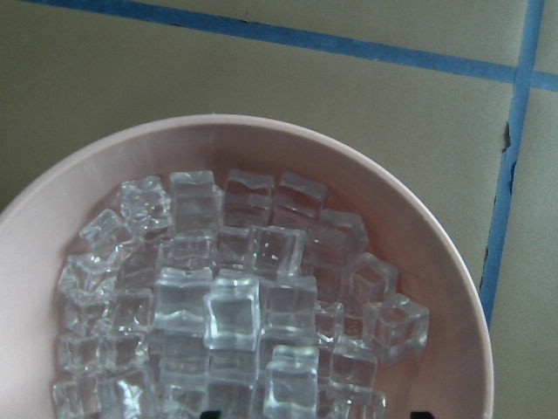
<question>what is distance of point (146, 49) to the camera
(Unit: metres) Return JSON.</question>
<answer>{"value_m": 0.240}</answer>
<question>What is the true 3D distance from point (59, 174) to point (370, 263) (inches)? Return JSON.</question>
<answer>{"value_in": 5.5}</answer>
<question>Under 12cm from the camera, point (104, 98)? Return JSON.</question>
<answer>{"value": false}</answer>
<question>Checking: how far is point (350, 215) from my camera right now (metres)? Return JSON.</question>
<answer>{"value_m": 0.195}</answer>
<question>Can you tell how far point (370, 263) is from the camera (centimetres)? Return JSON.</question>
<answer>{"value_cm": 19.9}</answer>
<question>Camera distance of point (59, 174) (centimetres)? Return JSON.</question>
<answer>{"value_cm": 14.3}</answer>
